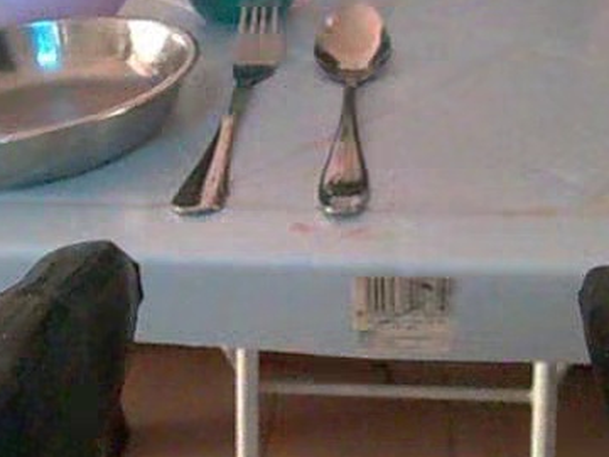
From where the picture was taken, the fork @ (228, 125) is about 28.4 centimeters away.
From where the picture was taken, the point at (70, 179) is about 25.8 centimeters away.
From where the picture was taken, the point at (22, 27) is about 35.1 centimeters away.
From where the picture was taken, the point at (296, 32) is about 39.9 centimeters away.
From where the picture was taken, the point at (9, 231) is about 22.4 centimeters away.
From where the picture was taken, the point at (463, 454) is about 100.5 centimeters away.
